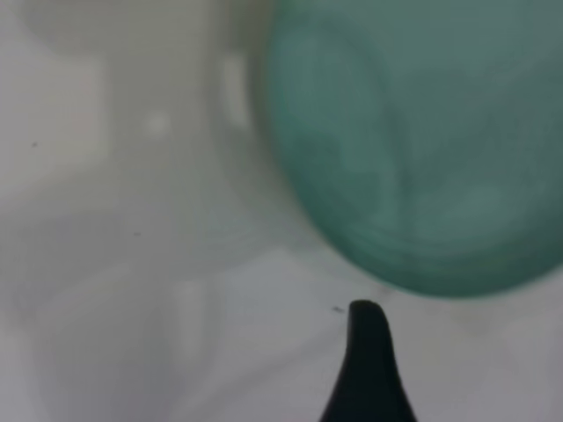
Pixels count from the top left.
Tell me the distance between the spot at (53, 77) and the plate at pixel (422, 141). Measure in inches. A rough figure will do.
7 inches

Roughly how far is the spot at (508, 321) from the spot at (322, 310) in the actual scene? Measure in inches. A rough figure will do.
4 inches

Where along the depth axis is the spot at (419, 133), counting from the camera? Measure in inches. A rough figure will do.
10 inches

